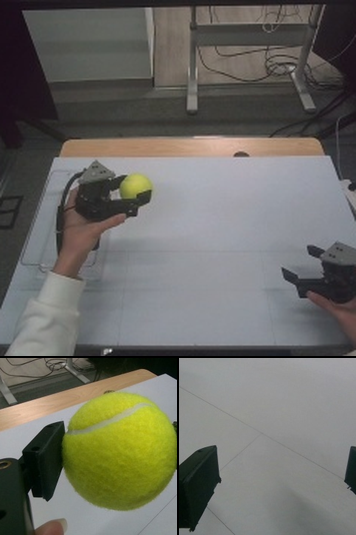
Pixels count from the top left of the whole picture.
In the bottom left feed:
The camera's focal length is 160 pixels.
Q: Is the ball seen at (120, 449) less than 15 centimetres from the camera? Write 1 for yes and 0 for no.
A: 1
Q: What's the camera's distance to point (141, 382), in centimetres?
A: I'd estimate 50.8 centimetres.
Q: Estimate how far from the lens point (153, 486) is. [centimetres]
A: Maybe 6.6 centimetres.
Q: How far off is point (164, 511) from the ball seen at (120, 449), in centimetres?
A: Close to 23.2 centimetres.
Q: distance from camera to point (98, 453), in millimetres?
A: The depth is 63 millimetres.
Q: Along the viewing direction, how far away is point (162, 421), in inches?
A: 2.7 inches.
